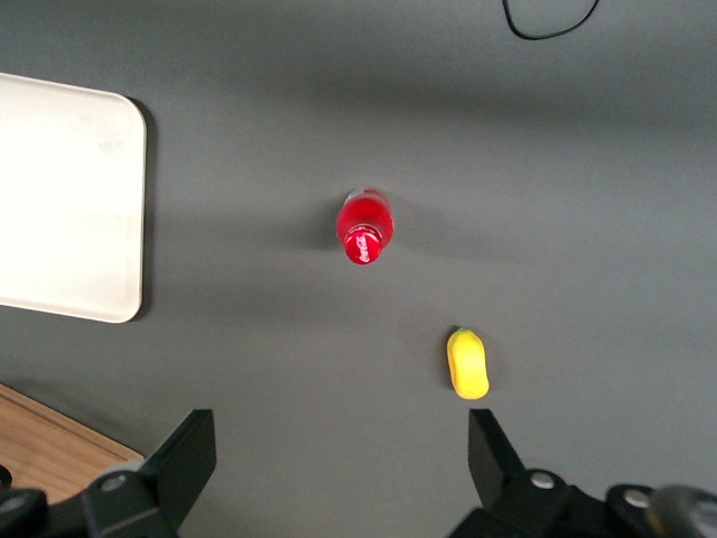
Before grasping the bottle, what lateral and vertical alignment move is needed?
The move is 1.0 centimeters to the right and 6.5 centimeters up.

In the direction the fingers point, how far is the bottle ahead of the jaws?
Something like 18.5 centimeters.

